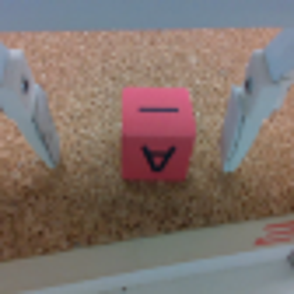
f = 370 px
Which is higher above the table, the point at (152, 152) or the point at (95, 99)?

It's the point at (152, 152).

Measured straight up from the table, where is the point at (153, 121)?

It's 3.7 cm up.

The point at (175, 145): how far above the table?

Its height is 3.0 cm.

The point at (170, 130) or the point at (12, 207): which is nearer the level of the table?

It's the point at (12, 207).

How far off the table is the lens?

The camera is at 16.2 cm.

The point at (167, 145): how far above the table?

It's 3.0 cm up.

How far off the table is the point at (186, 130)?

Its height is 3.7 cm.

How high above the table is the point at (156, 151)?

It's 2.5 cm up.

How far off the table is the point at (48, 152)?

It's 1.8 cm up.

